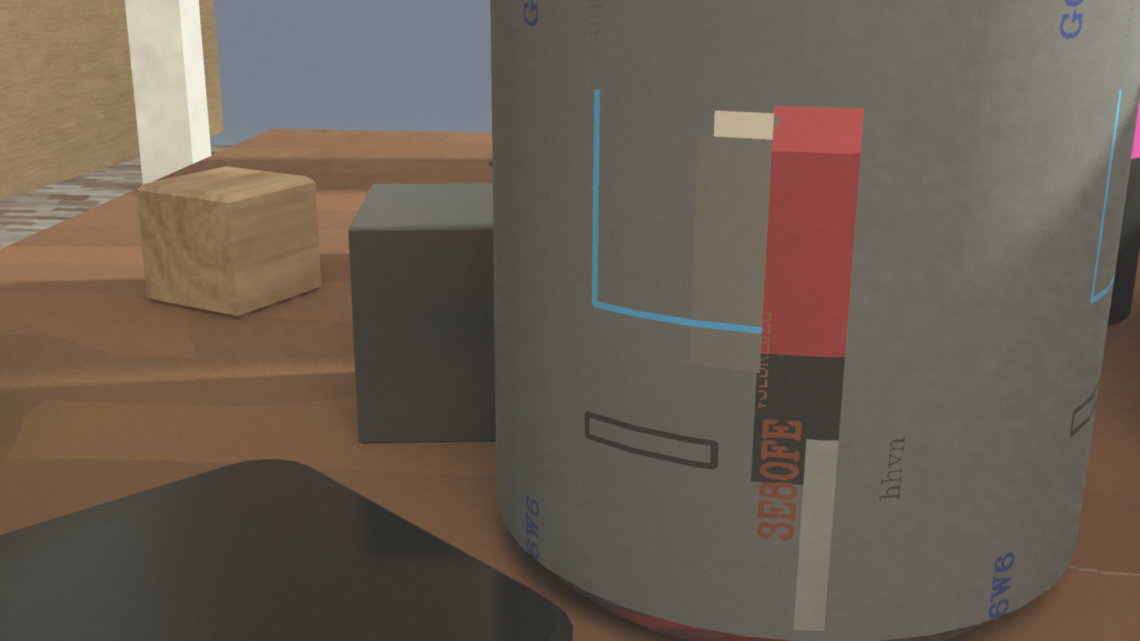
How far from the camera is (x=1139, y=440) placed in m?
0.223

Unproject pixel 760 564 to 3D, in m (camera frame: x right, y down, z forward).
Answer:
(0.023, 0.029, 0.145)

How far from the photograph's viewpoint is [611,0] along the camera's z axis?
0.442 ft

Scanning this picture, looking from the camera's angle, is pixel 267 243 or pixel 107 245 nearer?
pixel 267 243

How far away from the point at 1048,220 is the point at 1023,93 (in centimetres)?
1.6

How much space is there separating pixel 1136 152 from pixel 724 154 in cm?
18.4

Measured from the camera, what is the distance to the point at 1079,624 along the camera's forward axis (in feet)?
0.534

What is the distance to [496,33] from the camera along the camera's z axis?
0.158 metres

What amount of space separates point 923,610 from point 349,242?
11.1 cm

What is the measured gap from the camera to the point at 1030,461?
0.148 metres

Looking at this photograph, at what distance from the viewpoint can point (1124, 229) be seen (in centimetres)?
28.3

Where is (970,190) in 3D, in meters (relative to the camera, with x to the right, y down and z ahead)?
(0.043, -0.014, 0.132)

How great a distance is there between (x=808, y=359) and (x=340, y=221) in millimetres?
277

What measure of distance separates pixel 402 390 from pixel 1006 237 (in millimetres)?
114

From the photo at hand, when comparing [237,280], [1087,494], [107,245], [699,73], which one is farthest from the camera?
[107,245]

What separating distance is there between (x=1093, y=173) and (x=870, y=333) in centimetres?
3.3

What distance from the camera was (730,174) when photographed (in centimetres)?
13.3

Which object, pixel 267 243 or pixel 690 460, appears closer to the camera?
pixel 690 460

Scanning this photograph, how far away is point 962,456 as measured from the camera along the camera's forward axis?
0.143 meters

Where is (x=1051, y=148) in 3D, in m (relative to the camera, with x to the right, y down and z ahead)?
(0.053, -0.019, 0.135)

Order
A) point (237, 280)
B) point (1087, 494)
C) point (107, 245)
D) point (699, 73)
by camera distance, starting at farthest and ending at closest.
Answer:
point (107, 245)
point (237, 280)
point (1087, 494)
point (699, 73)

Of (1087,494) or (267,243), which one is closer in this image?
(1087,494)

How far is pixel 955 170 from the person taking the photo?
131 millimetres
